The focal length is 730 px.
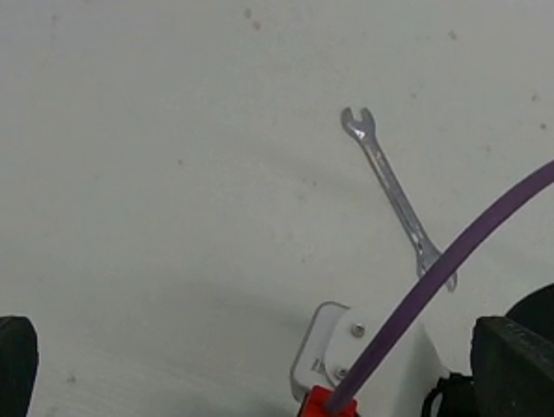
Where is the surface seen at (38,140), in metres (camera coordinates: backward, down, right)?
(-0.433, -0.040, -0.141)

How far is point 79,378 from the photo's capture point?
390mm

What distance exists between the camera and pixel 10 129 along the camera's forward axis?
0.429 meters

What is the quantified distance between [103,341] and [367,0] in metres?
0.344

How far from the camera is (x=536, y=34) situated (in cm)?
65.0

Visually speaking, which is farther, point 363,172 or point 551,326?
point 363,172

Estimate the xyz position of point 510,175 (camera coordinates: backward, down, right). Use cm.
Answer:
(-57.2, -2.5, 18.3)

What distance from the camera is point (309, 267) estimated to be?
471 mm

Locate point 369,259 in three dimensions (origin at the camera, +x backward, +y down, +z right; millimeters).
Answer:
(-491, 35, 62)

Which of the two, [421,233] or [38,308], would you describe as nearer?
[38,308]

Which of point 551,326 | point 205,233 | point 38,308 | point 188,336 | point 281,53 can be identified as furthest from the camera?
point 281,53

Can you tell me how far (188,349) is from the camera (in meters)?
0.419

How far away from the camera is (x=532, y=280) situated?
54.2cm

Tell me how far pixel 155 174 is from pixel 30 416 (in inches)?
6.35

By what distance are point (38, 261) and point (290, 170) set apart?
0.581 feet

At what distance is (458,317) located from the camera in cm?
50.2

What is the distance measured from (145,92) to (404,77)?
0.680 ft

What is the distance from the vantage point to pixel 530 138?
59.9cm

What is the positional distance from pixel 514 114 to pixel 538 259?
0.414 feet

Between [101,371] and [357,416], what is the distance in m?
0.173

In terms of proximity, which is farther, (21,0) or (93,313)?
(21,0)

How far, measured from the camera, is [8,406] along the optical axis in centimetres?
13.4

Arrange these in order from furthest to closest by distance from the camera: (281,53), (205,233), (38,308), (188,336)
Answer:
1. (281,53)
2. (205,233)
3. (188,336)
4. (38,308)
